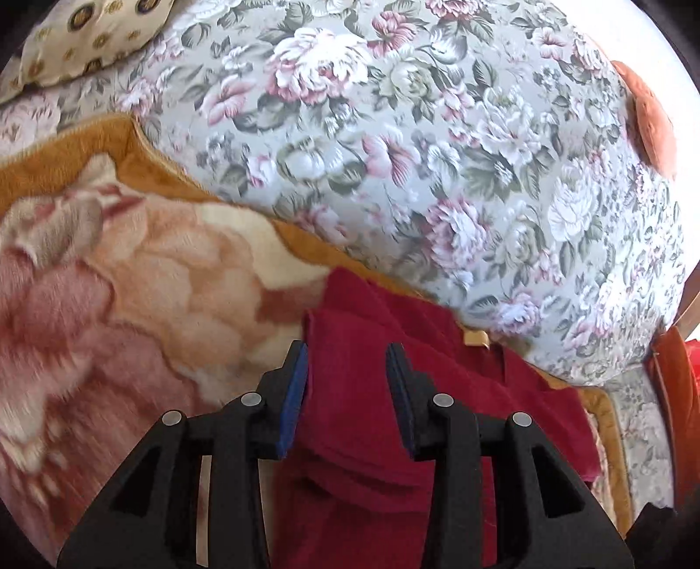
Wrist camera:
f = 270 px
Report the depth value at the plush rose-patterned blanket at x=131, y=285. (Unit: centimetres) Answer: 13.9 cm
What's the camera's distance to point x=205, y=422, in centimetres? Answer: 6.8 cm
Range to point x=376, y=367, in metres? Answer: 0.149 m
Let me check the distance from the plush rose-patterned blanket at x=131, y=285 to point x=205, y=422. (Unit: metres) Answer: 0.131 m
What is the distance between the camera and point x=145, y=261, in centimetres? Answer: 15.7 cm
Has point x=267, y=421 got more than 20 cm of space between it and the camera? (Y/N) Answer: N
